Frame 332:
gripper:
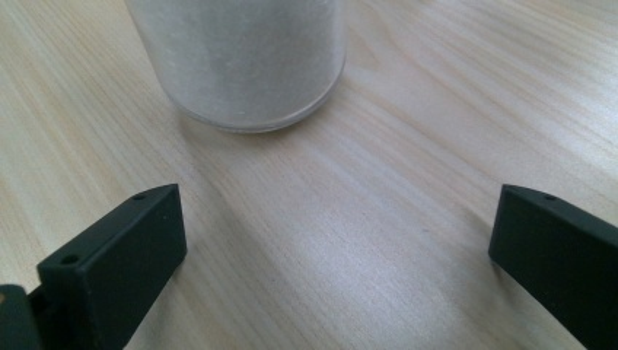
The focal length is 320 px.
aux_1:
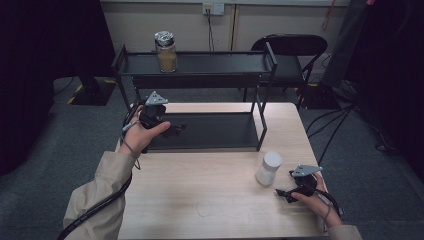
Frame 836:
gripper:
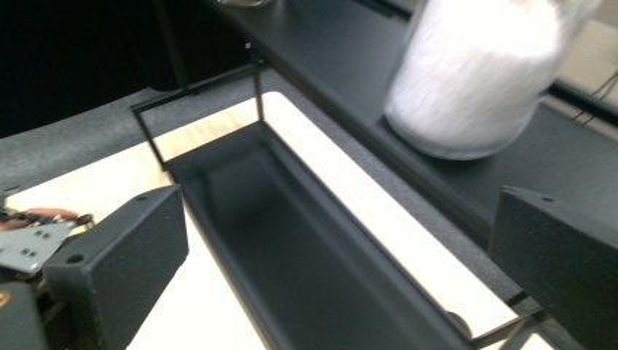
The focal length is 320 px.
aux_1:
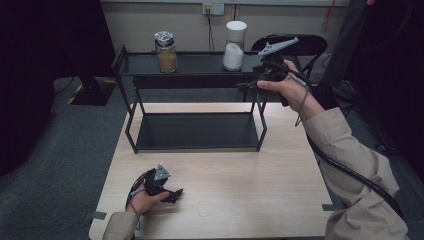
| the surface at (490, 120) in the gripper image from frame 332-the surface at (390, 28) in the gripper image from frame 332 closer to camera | The surface at (490, 120) in the gripper image from frame 332 |
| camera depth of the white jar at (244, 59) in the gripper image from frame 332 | 9.9 cm |
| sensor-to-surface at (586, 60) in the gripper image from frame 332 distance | 15.9 cm |
